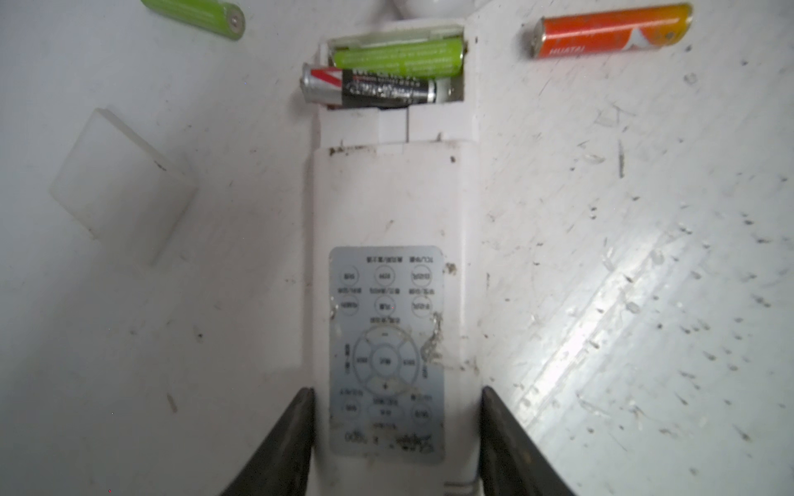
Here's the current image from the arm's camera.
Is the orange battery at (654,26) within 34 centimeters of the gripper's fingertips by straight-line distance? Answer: yes
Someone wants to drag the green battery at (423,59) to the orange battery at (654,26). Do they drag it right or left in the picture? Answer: right
